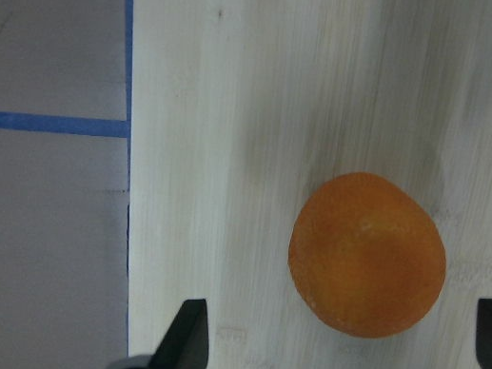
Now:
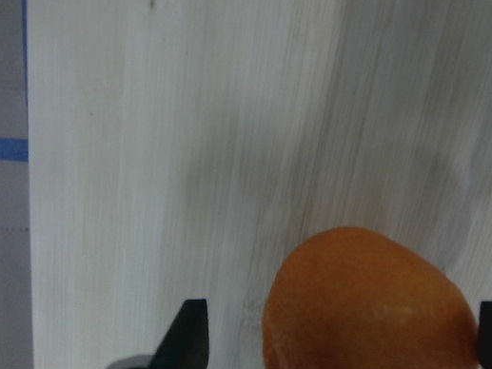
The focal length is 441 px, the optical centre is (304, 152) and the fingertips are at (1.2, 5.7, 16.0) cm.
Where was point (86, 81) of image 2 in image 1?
[173, 72]
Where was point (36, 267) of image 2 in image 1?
[133, 217]
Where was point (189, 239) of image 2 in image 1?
[248, 190]
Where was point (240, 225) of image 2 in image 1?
[286, 178]
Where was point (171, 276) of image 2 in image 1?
[234, 220]
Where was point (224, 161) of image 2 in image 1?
[272, 129]
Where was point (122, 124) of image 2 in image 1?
[198, 102]
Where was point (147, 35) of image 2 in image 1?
[217, 37]
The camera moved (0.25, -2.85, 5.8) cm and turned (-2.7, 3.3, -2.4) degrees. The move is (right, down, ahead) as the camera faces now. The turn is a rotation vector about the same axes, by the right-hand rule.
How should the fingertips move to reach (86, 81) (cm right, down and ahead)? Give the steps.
Match in image 1: (173, 72)
Lens distortion: small
Without the rotation = (173, 72) rotated by (2.7, -3.3, 2.4) degrees = (147, 42)
Shift in x = 147 − 86 = 61 px
Pixels from centre = 147 − 304 = -157 px
Depth = (focal length × move right − pixels from centre × move ahead) ÷ shift = (441 × 0.25 − (-157) × 5.8) ÷ 61 = (110.25 − (-910.6)) ÷ 61 = 1020.85 ÷ 61 = 16.7 cm
Right of the camera = (x − centre x) × depth ÷ focal length = (86 − 304) × 16.7 ÷ 441 = -8.3 cm
Down from the camera = (y − centre y) × depth ÷ focal length = (81 − 152) × 16.7 ÷ 441 = -2.7 cm
From the fingertips = (right, down, depth) − fingertips = (-8.3, -2.7, 16.7) − (1.2, 5.7, 16.0) = (-9.5, -8.4, 0.7) cm
Between the fingers? no
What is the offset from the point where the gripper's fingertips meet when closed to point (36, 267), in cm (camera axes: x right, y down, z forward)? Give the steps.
Match in image 1: (133, 217)
Lens distortion: small
Without the rotation = (133, 217) rotated by (2.7, -3.3, 2.4) degrees = (102, 189)
Shift in y = 189 − 267 = -78 px
Pixels from centre = 189 − 152 = 37 px
Depth = (focal length × move down − pixels from centre × move ahead) ÷ shift = (441 × (-2.85) − 37 × 5.8) ÷ (-78) = (-1256.85 − 214.6) ÷ (-78) = -1471.45 ÷ (-78) = 18.9 cm
Right of the camera = (x − centre x) × depth ÷ focal length = (36 − 304) × 18.9 ÷ 441 = -11.5 cm
Down from the camera = (y − centre y) × depth ÷ focal length = (267 − 152) × 18.9 ÷ 441 = 4.9 cm
From the fingertips = (right, down, depth) − fingertips = (-11.5, 4.9, 18.9) − (1.2, 5.7, 16.0) = (-12.7, -0.8, 2.9) cm
Between the fingers? no
